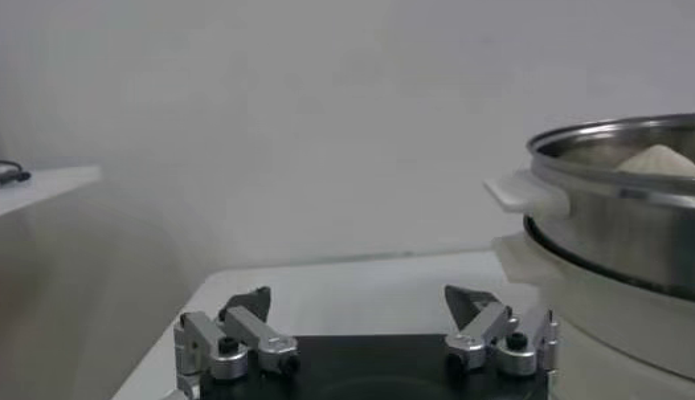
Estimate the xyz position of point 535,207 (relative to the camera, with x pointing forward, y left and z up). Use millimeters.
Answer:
(320, -137, -5)

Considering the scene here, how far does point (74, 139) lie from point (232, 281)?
0.348 metres

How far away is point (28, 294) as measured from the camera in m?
0.779

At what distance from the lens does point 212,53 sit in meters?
0.648

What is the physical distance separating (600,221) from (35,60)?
792 millimetres

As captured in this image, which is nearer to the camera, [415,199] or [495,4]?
[495,4]

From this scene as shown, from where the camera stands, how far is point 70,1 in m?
0.635

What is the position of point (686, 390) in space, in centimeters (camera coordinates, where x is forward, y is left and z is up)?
(27.2, -20.8, -11.7)

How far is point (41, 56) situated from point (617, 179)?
0.783 metres

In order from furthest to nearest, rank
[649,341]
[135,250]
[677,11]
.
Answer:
[135,250] → [677,11] → [649,341]

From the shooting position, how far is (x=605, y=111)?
651mm

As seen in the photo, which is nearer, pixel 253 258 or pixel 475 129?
pixel 475 129

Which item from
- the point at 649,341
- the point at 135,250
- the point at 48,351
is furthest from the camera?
the point at 48,351

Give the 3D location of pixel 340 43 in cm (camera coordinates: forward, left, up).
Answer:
(63.8, 1.0, 23.1)

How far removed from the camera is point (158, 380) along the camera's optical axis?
18.57 inches

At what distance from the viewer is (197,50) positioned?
64.9 centimetres

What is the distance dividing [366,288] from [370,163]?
7.58 inches

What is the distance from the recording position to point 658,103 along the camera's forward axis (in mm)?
645

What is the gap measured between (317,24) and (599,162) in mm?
416

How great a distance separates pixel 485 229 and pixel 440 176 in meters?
0.116

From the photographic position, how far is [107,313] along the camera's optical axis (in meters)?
0.782

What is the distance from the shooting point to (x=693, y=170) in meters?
0.404
